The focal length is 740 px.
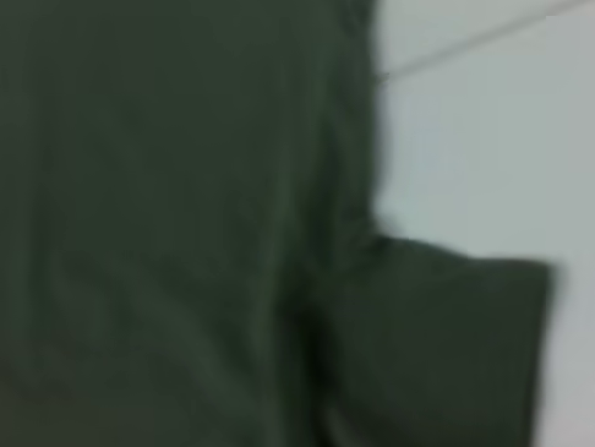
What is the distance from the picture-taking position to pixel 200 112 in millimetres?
470

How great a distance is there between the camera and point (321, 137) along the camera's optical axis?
1.319 ft

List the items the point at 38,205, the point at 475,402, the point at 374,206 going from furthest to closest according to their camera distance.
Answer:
the point at 38,205 → the point at 374,206 → the point at 475,402

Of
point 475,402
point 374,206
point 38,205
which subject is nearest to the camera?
point 475,402

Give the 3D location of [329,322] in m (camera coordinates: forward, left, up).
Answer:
(0.347, -0.015, -0.047)

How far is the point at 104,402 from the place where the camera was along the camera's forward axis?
400 mm

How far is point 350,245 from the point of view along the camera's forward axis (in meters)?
0.360

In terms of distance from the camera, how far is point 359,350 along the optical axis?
331 millimetres

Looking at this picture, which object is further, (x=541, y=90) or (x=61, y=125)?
(x=61, y=125)

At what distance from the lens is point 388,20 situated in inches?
16.61

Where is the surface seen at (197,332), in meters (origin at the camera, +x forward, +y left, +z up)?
(0.387, 0.052, -0.057)

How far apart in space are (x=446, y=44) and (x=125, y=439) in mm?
263

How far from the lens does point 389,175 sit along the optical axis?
1.214 ft

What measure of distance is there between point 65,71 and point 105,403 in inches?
11.38

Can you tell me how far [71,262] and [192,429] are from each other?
159mm

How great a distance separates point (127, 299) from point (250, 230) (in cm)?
8.5

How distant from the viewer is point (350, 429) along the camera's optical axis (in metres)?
0.315

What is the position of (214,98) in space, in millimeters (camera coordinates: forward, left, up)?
(469, 52, 78)

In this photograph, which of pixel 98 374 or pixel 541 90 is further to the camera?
pixel 98 374

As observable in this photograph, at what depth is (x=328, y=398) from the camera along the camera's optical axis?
32.8 centimetres

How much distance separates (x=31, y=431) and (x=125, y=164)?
172 mm

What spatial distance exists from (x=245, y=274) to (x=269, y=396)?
0.072 metres
